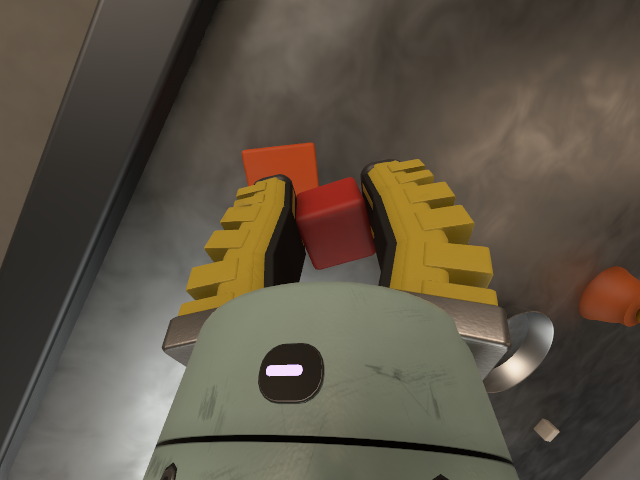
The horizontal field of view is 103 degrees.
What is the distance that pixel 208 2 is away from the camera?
18.3cm

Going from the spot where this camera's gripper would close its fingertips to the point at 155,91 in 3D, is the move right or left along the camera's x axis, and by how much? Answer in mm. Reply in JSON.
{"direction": "left", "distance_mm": 123}

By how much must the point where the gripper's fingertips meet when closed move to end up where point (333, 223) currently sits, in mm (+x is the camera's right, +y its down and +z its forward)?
(0, 6, -7)

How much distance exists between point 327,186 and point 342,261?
0.125 ft

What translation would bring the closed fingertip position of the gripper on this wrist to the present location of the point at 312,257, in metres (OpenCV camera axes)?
(-0.009, 0.022, 0.003)

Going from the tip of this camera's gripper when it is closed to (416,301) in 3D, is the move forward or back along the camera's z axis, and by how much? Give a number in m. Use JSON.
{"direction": "back", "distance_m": 0.069}

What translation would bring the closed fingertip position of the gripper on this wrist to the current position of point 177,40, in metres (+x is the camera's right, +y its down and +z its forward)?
(-0.103, -0.124, 0.057)

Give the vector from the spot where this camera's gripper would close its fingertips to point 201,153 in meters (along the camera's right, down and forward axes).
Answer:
(-0.115, -0.067, 0.118)

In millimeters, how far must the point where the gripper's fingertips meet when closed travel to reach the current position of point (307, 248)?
21

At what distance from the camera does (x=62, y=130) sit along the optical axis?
6.89 inches

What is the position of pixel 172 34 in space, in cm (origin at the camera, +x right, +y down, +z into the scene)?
(-10.0, -14.0, 17.2)

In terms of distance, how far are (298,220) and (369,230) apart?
3.2 centimetres

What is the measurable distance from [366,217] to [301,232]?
29mm

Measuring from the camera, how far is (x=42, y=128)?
85.2 centimetres

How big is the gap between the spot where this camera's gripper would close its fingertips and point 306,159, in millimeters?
110

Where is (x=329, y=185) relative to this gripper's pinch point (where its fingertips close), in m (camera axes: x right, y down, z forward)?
(-0.001, -0.014, 0.009)

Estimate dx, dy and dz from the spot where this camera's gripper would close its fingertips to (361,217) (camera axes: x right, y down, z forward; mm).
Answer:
(12, 4, -8)

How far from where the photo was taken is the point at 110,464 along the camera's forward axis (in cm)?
32.5

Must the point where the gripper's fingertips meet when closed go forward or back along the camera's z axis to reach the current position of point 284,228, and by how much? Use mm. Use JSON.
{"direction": "back", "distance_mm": 24}

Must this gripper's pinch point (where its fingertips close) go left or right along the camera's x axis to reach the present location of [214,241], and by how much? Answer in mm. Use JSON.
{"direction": "left", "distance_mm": 42}
